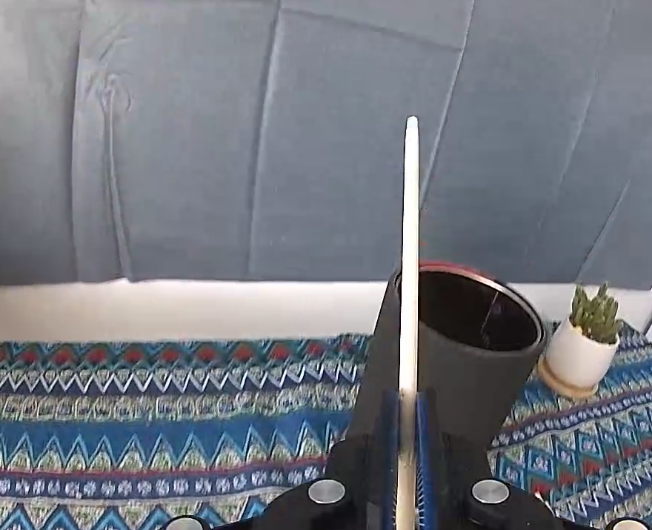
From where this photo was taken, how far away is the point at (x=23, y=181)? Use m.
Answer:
0.410 m.
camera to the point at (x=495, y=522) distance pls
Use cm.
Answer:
6.6 cm.
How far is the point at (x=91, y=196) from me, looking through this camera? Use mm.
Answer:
440 mm.
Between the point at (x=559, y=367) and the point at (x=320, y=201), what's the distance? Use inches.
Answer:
13.0 in.
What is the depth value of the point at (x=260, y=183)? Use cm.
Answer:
48.2 cm.
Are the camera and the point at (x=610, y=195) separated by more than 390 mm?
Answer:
Yes.
